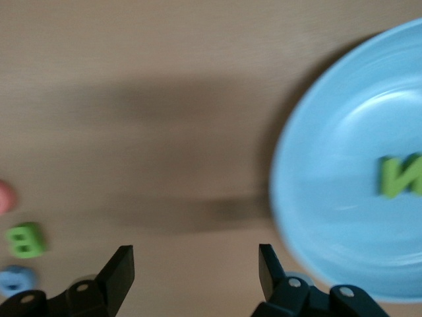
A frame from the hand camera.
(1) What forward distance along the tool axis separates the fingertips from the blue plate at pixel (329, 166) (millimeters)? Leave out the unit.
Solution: 26
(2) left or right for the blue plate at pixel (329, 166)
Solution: right
